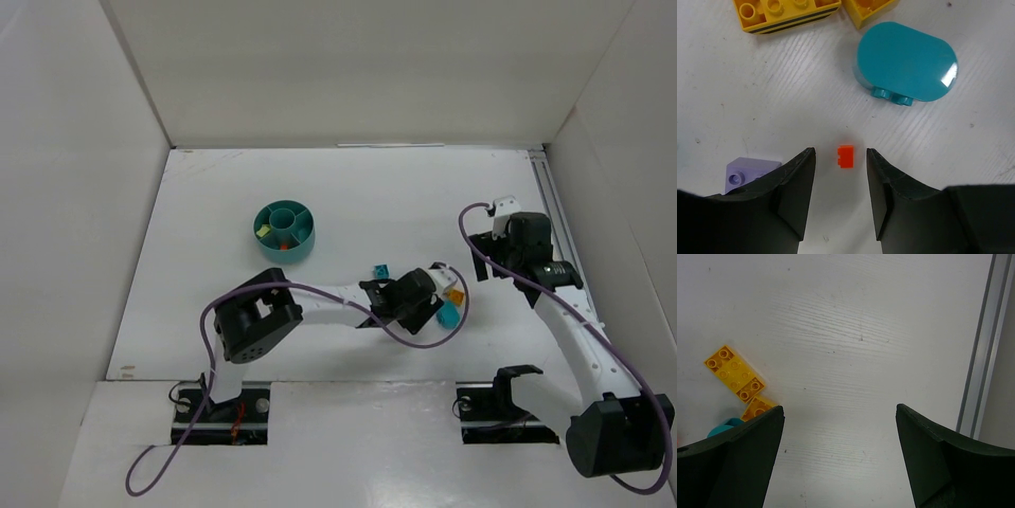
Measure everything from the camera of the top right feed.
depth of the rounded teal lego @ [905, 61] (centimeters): 12.0
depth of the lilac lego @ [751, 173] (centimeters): 13.7
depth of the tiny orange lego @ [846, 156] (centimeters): 15.3
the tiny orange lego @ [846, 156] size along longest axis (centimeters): 1.8
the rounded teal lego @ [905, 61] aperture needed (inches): 2.4
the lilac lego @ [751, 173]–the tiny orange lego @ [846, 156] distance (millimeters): 65
